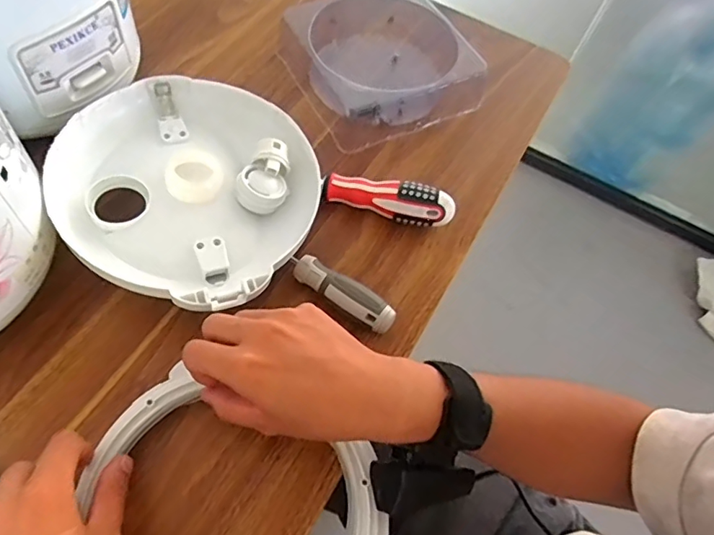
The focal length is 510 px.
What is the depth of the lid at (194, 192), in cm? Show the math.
Endpoints: (42, 188), (322, 188)
True span ≈ 23.3 cm
Span in the image = 322 - 42 = 280 px
Depth = focal length · true span / span in the image = 510 · 23.3 / 280 = 42.4 cm
